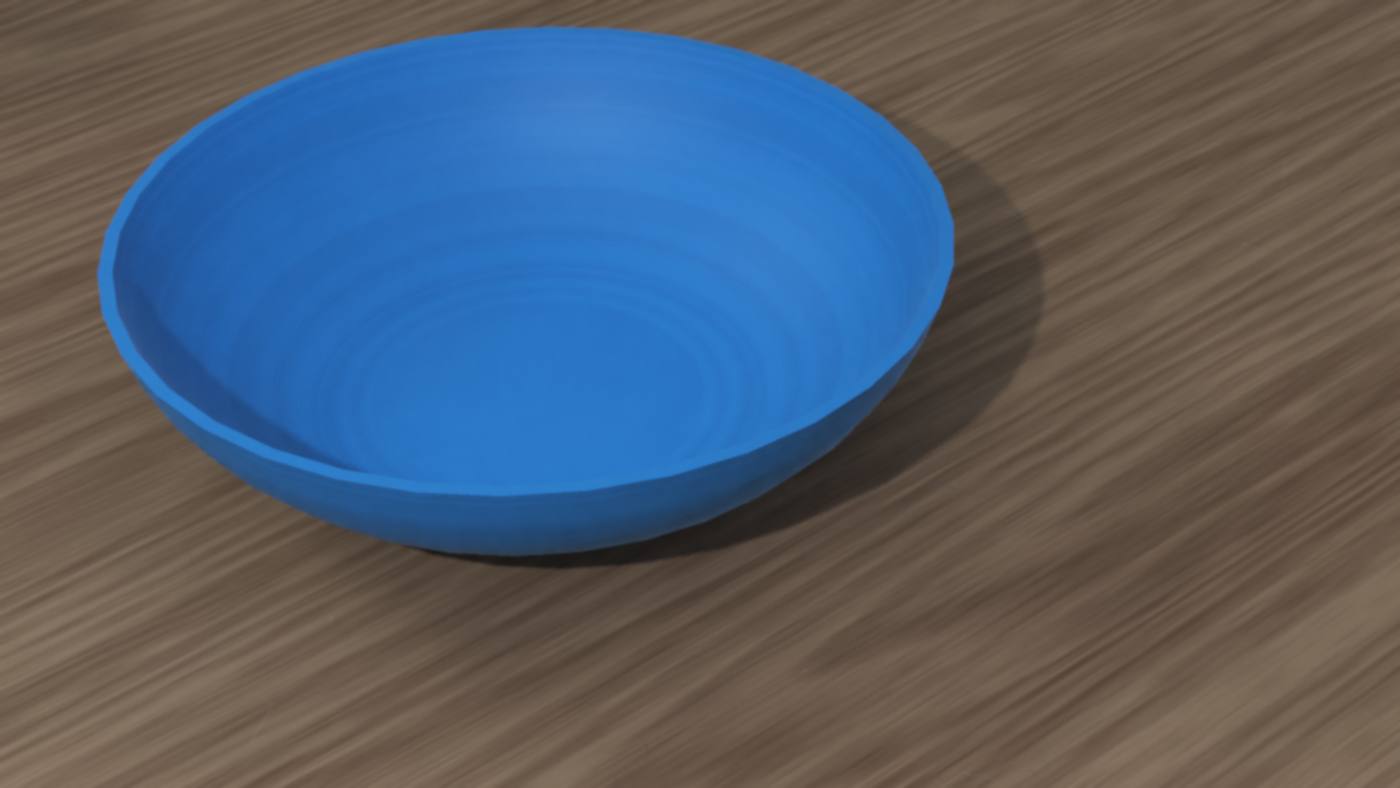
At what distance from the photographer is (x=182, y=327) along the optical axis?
517 mm

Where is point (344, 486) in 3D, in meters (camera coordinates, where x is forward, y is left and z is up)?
(0.440, 0.066, -0.017)

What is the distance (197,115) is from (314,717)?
239 mm

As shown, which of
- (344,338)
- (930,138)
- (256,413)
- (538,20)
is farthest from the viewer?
(538,20)

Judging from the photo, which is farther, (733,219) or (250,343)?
(733,219)

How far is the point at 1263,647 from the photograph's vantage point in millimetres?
470

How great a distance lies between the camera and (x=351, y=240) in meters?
0.564

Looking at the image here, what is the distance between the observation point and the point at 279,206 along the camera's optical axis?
556 millimetres

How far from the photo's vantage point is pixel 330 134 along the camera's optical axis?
56.6cm

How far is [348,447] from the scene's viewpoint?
20.37 inches

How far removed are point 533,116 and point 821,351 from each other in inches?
4.08

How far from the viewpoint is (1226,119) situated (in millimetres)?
635

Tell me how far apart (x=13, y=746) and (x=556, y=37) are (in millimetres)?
220

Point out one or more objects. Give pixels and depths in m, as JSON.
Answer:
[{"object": "bowl", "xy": [527, 284], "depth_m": 0.568}]

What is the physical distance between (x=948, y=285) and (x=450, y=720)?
7.18 inches

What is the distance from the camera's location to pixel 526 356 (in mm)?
545

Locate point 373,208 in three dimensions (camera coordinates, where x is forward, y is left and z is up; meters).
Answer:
(0.569, 0.078, 0.044)

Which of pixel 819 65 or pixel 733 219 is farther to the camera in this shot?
pixel 819 65
